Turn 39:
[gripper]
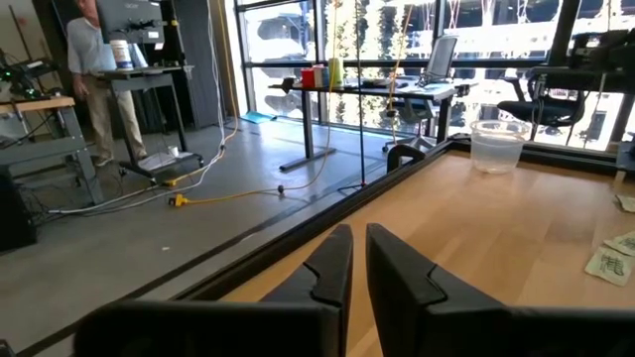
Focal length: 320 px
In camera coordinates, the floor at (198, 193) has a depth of 2.57m.
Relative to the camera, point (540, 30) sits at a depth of 2.43m.
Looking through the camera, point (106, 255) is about 1.85m away.
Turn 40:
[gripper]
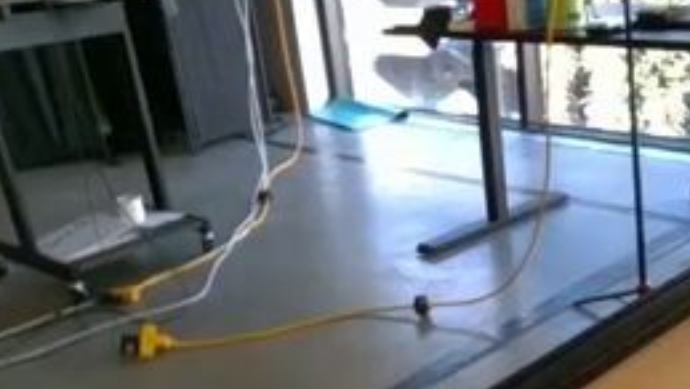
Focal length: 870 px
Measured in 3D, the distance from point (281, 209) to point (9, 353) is 1.26m.
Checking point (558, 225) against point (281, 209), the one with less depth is point (558, 225).
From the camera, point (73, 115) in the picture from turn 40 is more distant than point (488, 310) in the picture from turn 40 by 1.61m.
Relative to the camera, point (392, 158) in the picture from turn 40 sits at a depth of 4.18m.
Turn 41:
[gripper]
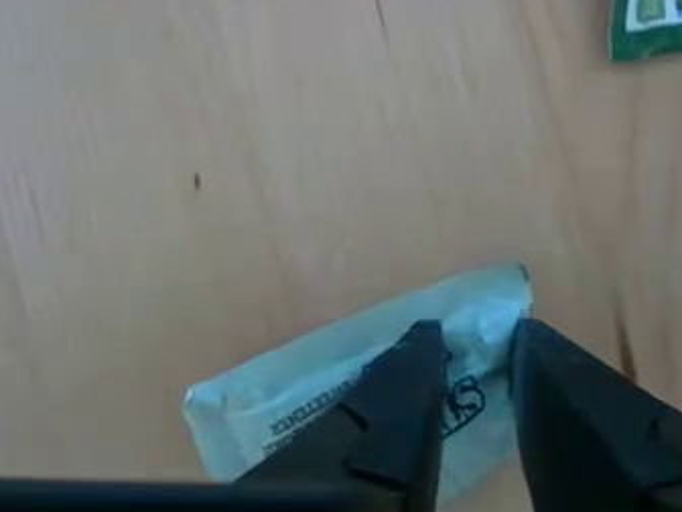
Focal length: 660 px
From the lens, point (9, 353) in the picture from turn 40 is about 2.71m away.
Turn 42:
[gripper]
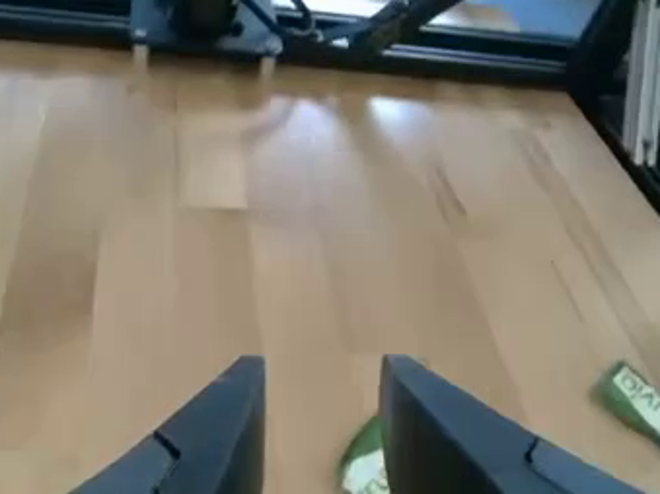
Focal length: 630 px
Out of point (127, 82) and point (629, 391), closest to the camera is point (629, 391).
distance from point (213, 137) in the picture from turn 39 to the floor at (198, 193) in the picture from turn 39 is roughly 1.66m
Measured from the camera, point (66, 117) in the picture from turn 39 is 2.30m away.
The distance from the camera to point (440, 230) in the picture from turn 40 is 3.18m.
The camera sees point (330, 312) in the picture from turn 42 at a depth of 0.37m.
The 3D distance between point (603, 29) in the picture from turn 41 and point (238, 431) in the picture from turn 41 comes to 0.08m.
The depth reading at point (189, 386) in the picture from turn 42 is 0.31m.
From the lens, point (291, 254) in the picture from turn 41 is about 0.10m away.
